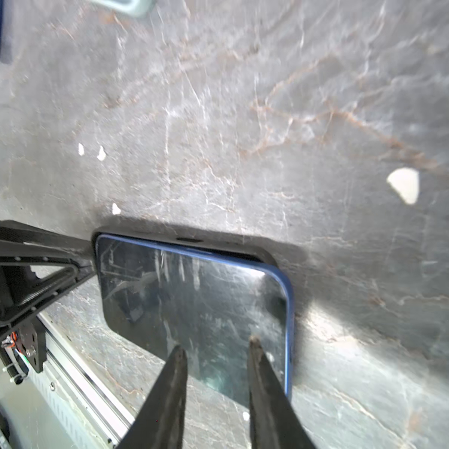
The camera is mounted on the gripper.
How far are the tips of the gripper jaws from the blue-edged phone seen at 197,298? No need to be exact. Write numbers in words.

Four centimetres

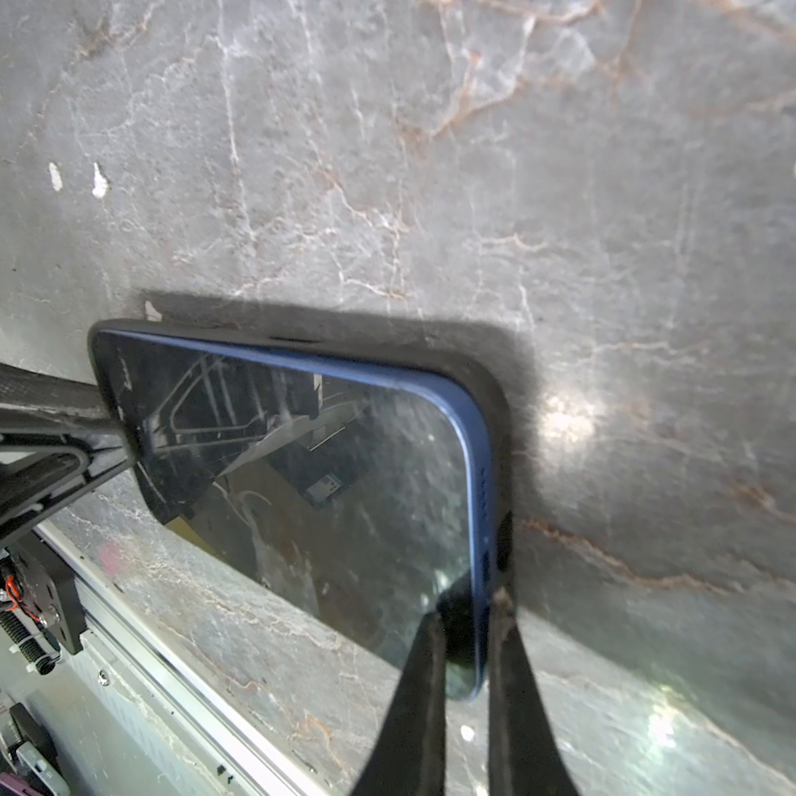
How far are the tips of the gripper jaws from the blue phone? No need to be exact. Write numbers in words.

Five centimetres

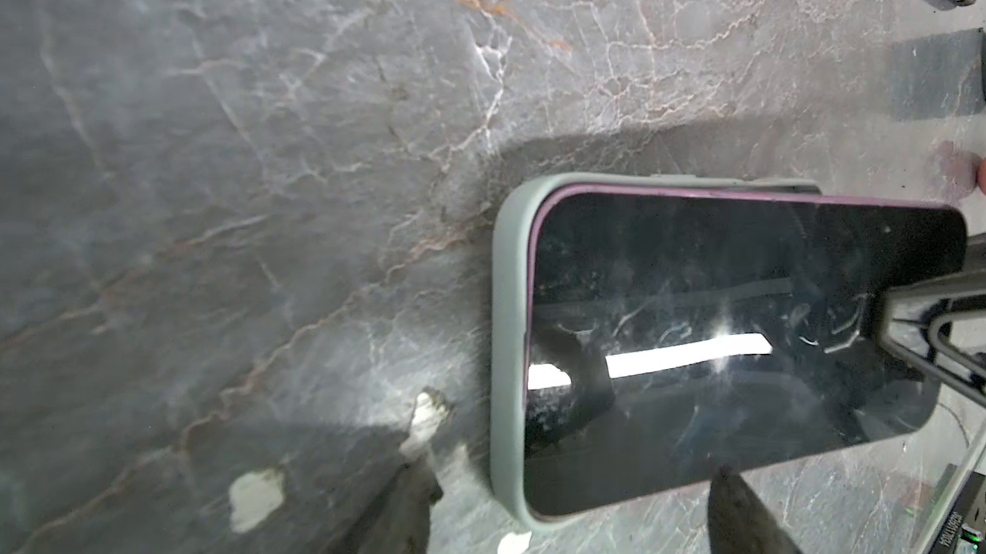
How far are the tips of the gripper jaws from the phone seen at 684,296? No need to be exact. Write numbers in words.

Five centimetres

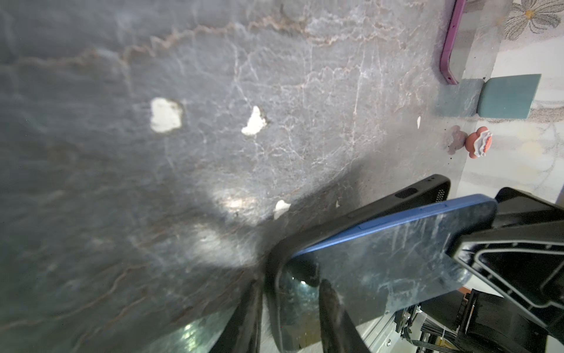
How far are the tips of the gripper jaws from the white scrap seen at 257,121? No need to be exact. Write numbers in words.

Seven centimetres

